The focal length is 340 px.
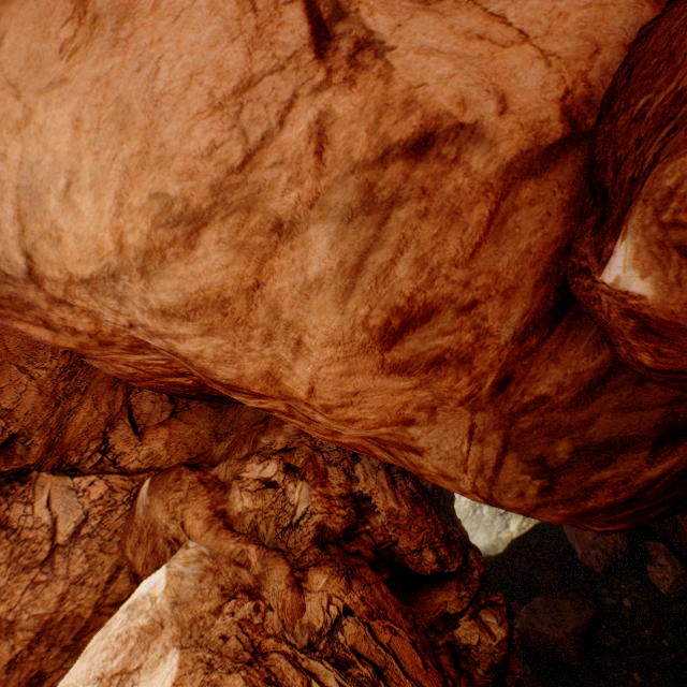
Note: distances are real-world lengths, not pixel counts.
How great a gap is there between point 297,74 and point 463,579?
16515mm

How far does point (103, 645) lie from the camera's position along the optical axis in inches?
336

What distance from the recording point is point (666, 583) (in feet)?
60.5

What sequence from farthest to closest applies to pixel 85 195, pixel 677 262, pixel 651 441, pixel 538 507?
1. pixel 538 507
2. pixel 651 441
3. pixel 85 195
4. pixel 677 262

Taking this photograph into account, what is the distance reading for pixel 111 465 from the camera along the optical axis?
49.2 feet

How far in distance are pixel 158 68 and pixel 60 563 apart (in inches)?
631

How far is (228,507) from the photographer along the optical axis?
1215 cm

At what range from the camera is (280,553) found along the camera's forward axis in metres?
10.8

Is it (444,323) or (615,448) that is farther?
(615,448)

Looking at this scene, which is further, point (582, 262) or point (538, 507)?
point (538, 507)

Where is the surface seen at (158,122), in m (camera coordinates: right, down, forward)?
(-2.96, -3.53, 5.50)

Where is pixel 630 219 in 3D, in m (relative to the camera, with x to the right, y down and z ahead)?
(3.44, -1.49, 4.12)

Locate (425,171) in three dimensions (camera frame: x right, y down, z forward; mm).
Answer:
(1305, -2737, 5457)

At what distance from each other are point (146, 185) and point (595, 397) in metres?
9.04

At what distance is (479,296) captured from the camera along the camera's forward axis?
596 cm

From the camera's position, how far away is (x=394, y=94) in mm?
5219

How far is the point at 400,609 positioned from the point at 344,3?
598 inches

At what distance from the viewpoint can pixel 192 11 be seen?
5.48 m

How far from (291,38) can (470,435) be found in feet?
27.0

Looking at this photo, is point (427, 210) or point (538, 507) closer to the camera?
point (427, 210)

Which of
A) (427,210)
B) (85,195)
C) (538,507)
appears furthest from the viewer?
(538,507)

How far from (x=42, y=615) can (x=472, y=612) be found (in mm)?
14929

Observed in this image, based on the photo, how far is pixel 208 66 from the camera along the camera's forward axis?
549 centimetres
